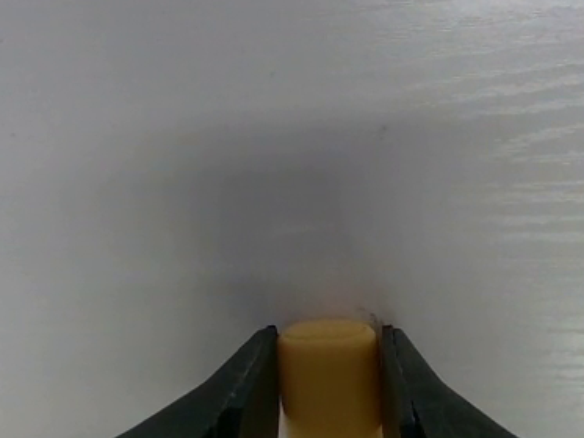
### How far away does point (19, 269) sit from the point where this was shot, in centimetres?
16.5 centimetres.

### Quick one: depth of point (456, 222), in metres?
0.142 metres.

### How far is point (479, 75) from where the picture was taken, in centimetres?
13.5 centimetres.

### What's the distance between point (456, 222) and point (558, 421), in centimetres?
5.8 centimetres.

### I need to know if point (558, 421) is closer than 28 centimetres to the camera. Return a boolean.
True

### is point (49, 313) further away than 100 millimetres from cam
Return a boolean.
True

